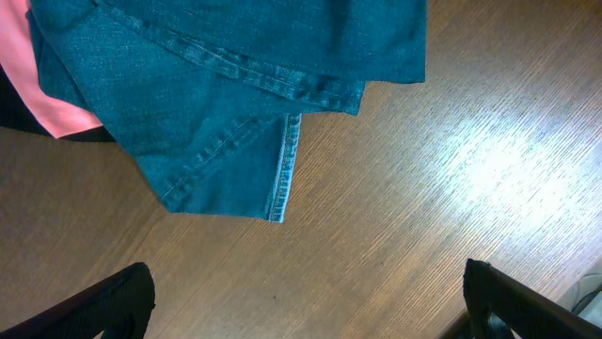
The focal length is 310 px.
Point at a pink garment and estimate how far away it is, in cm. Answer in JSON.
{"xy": [66, 121], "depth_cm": 23.7}
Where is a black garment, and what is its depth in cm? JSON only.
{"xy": [17, 119], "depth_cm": 23.7}
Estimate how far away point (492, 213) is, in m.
0.30
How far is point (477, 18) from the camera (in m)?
0.27
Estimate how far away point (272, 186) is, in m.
0.29
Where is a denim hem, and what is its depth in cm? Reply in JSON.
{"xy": [283, 182], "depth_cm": 28.5}
